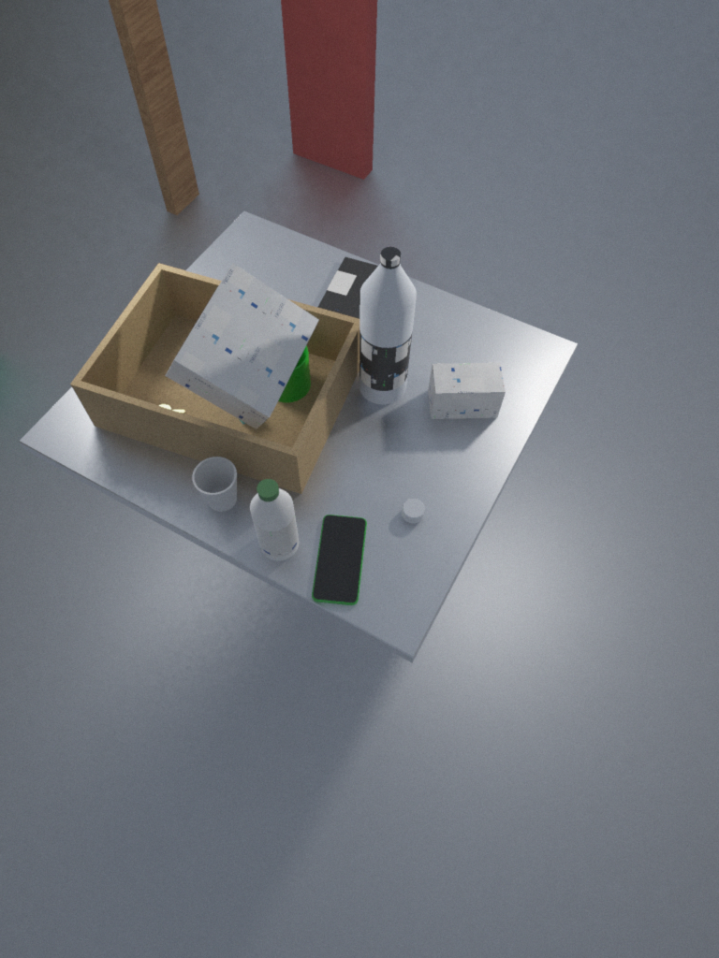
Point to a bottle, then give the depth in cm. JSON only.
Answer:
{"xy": [386, 330], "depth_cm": 108.1}

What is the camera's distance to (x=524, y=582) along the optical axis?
74.00 inches

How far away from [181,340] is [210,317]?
0.924 ft

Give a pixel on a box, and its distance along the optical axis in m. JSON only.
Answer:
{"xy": [465, 390], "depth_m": 1.173}

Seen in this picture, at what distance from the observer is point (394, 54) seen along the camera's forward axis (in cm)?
320.6

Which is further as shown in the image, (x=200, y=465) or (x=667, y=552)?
(x=667, y=552)

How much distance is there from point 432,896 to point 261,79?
3210 mm

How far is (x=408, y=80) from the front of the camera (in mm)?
3098

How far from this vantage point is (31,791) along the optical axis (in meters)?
1.603

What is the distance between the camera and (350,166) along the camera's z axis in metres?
2.722

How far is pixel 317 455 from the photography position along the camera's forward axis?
1.179m

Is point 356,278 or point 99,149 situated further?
point 99,149

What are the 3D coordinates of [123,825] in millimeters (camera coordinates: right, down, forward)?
(-543, 796, 1569)

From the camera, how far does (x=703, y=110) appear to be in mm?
3004

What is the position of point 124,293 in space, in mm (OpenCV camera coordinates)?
(-828, -657, 2414)

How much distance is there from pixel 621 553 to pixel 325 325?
1.171 m

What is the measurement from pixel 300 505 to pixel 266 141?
7.455ft

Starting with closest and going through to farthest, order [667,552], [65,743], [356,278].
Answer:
[356,278]
[65,743]
[667,552]

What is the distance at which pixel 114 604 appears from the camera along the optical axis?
183.5cm
